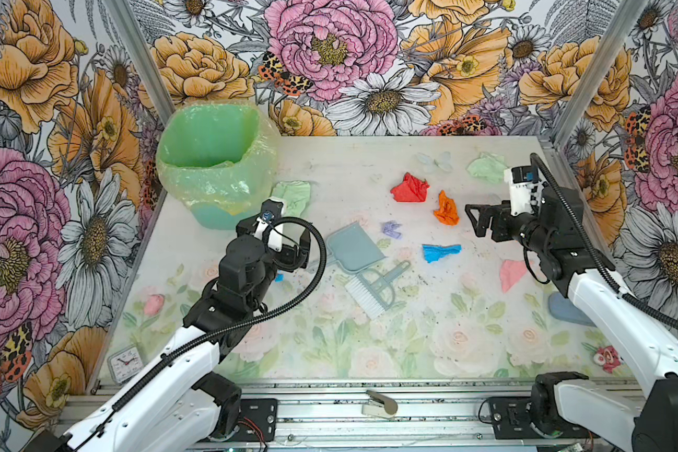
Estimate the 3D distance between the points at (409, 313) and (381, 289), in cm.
8.2
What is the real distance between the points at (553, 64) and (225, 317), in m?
1.023
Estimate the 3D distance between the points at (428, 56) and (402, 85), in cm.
11.1
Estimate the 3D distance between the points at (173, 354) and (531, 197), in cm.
63.1
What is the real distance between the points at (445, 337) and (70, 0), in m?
1.028
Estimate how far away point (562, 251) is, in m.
0.619
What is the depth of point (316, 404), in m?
0.784
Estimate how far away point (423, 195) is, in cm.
108.1
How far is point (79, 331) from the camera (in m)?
0.803
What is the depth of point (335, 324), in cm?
87.1
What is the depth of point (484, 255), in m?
0.986
